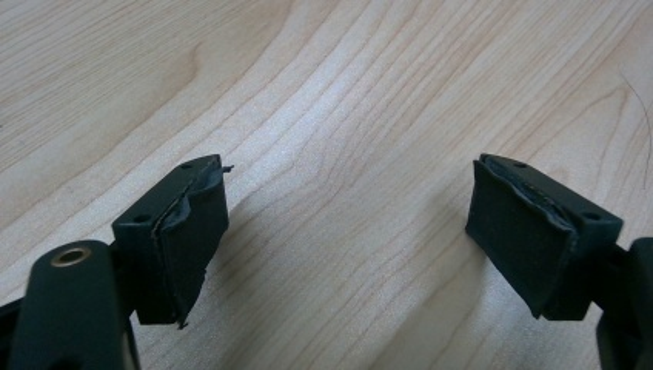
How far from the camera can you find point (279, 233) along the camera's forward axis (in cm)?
10.2

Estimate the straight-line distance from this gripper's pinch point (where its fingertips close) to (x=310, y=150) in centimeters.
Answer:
2.1

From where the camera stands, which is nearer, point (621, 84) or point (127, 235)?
point (127, 235)

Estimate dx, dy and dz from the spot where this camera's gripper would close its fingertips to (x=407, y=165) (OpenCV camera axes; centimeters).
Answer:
(1.7, -0.8, 0.0)

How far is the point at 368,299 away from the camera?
0.308 ft

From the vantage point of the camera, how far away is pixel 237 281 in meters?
0.096

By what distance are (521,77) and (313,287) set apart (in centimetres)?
11.0

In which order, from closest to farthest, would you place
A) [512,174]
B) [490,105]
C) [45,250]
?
[512,174]
[45,250]
[490,105]

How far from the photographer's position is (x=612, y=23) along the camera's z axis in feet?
0.456

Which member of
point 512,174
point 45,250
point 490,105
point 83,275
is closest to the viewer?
point 83,275

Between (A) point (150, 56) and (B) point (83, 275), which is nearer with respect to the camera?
(B) point (83, 275)

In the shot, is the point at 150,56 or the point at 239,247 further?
the point at 150,56

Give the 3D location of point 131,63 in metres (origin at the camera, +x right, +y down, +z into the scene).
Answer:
(-0.075, -0.047, 0.129)

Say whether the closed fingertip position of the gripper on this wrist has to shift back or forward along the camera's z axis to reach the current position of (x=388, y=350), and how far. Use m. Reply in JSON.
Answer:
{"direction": "back", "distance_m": 0.023}

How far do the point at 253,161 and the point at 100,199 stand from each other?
0.049 meters

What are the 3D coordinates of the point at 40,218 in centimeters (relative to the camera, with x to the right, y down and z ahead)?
(-8.8, 1.0, 10.3)

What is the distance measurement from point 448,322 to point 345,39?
0.358 feet

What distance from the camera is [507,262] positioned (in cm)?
7.9

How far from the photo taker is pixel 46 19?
138mm

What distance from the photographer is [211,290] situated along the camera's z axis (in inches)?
3.73

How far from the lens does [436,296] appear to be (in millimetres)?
94

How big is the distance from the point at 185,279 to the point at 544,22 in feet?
0.543

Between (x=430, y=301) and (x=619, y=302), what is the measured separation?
4.3cm

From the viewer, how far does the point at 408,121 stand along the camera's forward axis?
11.9cm

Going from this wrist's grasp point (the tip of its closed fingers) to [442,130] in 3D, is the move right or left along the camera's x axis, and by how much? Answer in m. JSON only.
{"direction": "right", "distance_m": 0.031}

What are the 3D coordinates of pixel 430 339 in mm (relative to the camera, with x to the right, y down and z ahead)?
(28, 41, 89)

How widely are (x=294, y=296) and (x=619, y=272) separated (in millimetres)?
72
